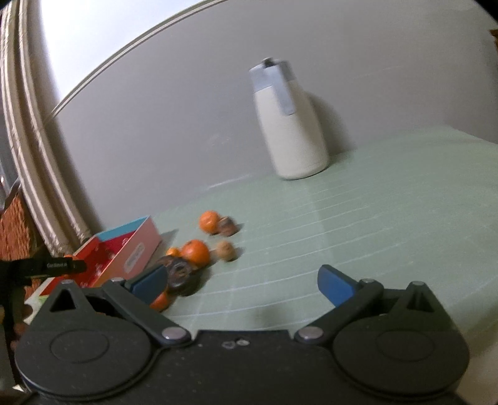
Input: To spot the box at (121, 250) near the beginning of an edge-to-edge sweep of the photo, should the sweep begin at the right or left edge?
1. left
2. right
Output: 1
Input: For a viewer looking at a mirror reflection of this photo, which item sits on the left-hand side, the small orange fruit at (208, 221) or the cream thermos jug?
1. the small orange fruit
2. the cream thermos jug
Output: 2
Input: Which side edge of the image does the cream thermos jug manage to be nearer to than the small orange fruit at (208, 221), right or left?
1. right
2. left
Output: 1
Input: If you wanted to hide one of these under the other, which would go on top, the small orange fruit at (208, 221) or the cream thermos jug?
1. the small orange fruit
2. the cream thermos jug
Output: 2
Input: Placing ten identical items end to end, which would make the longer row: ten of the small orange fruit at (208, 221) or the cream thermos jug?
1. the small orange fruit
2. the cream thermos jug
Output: 2
